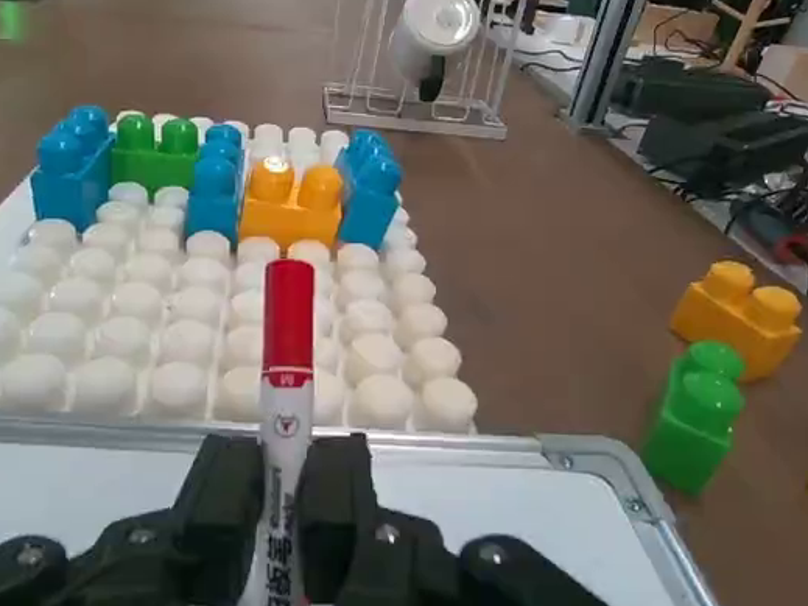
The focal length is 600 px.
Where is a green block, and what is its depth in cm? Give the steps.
Pixel: (690, 438)
Endpoints: (674, 484), (722, 344)
Apparent span = √((722 − 674)² + (484 − 344)²) = 148 px
Real span ≈ 7.6 cm
Distance from the camera = focal length × real span ÷ apparent span = 600 × 7.6 ÷ 148 = 30.8 cm
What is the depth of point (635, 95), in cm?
93.6
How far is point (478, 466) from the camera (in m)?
0.261
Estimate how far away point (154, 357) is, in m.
0.287
